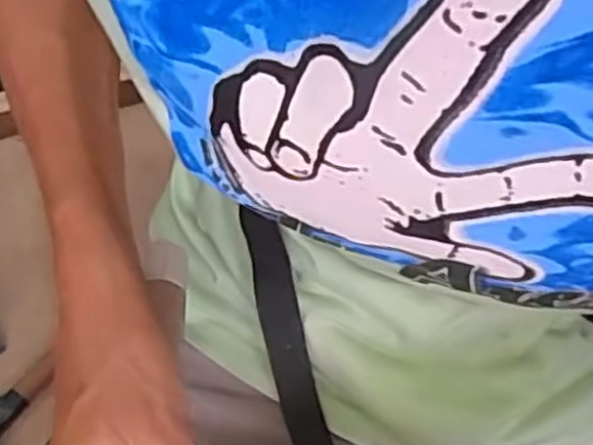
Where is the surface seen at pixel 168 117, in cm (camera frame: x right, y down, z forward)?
(-5.2, -4.2, 31.2)

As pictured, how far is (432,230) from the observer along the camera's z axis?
0.918 feet

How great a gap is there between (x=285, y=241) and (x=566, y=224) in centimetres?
18.7

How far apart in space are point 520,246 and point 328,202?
6.9 centimetres

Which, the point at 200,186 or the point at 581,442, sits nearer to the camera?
the point at 581,442

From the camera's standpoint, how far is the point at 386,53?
218 millimetres

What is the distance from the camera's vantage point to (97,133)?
351 millimetres

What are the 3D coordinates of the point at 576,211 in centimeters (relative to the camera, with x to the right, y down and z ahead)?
(8.8, -0.3, 25.5)

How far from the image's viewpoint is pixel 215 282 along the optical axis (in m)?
0.47

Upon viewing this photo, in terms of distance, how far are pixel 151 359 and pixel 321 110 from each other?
0.412 ft

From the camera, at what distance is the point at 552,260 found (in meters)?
0.28

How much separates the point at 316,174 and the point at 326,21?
2.34 inches

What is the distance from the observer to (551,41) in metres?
0.19

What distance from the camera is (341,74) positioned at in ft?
0.77

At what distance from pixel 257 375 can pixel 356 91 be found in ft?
0.86

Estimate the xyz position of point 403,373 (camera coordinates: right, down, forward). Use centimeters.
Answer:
(6.1, 8.7, 44.2)

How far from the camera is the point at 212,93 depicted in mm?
268

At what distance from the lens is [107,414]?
0.29m
